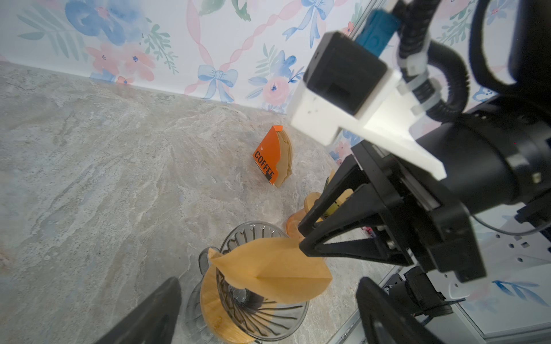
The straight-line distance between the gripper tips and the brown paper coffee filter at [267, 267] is 3 in.
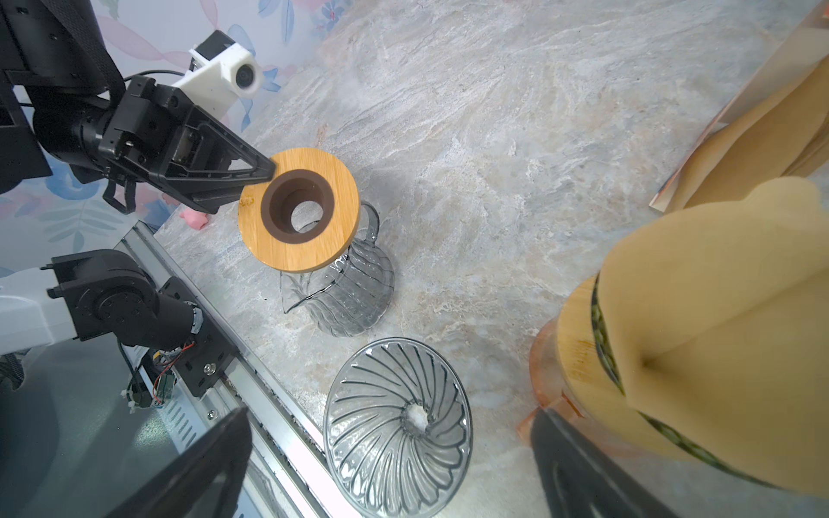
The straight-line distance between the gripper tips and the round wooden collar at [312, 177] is 8 in.
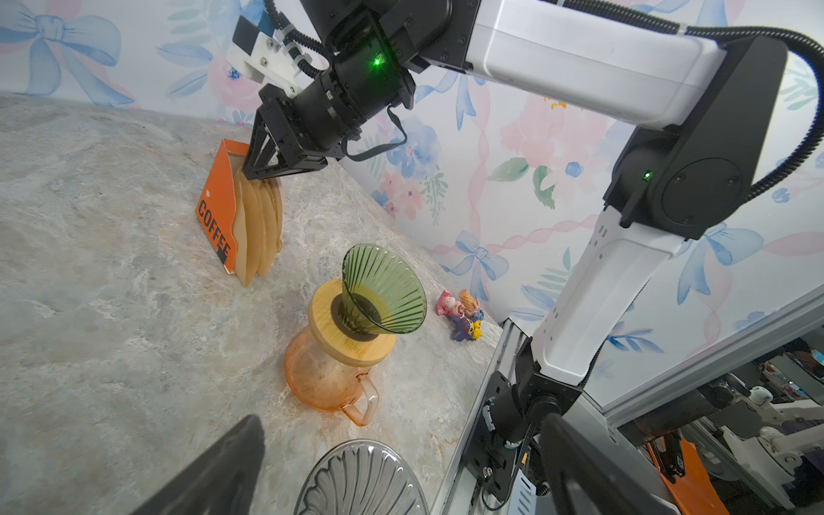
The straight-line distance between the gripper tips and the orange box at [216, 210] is 16 in.
